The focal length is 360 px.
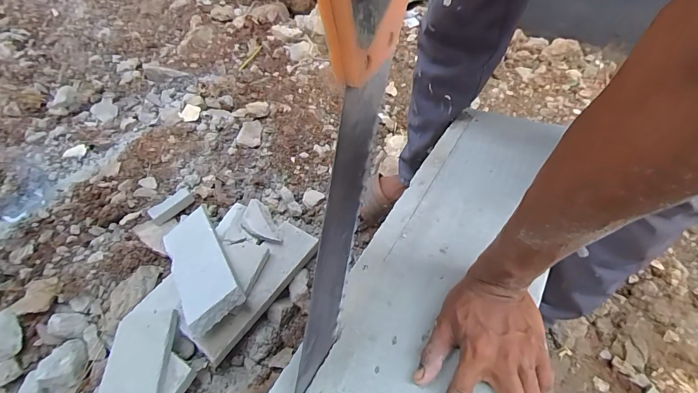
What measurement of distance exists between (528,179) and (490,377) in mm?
275

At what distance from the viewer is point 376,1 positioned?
0.25 metres

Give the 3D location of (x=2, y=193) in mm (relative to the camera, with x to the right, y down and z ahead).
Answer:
(-829, -8, 857)

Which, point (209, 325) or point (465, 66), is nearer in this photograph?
point (465, 66)

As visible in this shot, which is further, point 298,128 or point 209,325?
point 298,128

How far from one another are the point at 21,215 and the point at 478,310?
998 millimetres

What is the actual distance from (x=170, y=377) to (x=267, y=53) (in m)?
1.01

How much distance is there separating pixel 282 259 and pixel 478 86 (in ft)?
1.60

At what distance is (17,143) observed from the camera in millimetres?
980

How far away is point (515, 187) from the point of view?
48.4 cm

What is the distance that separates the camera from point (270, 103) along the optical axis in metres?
1.05

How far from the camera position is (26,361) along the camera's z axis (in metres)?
0.63

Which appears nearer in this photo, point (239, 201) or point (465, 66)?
point (465, 66)

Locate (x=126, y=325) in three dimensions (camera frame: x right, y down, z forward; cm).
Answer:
(-39.0, 22.5, 62.6)

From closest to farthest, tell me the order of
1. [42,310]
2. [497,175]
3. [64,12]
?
[497,175] < [42,310] < [64,12]

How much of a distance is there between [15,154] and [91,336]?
2.051 ft

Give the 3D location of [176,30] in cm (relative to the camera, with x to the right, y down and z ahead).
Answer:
(-62.3, -59.8, 129.1)

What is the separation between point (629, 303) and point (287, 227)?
0.69 meters

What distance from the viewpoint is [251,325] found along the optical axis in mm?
670

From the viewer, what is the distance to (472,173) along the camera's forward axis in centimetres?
51.8

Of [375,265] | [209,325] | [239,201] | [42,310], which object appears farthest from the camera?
[239,201]

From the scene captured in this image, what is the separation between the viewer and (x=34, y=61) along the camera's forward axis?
1209 mm

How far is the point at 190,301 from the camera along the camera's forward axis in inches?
24.07
